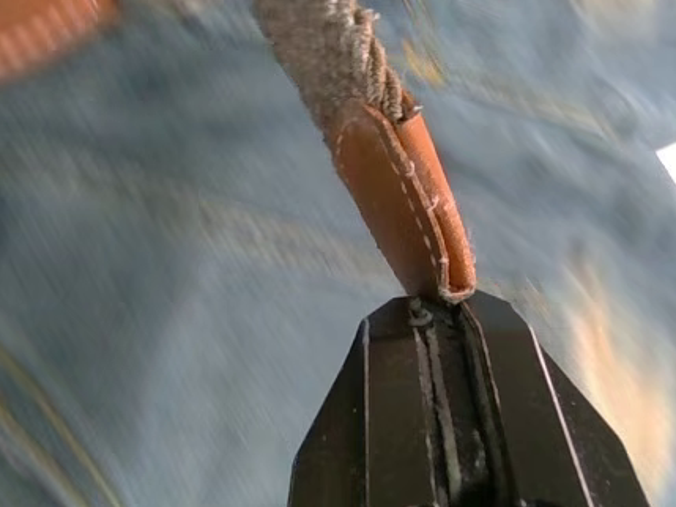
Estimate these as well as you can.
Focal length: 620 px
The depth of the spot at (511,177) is 0.248 m.
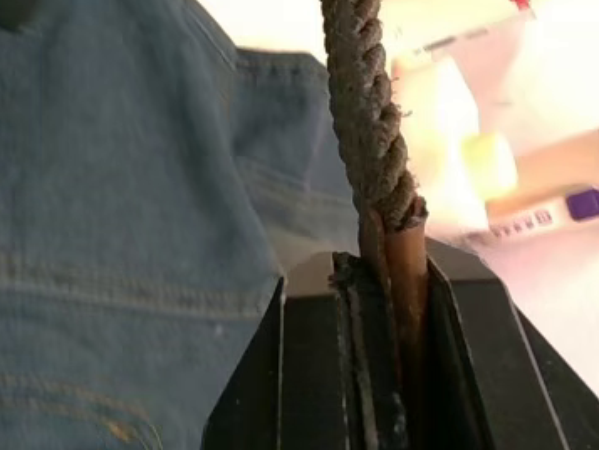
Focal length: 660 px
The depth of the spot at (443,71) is 0.579 m.
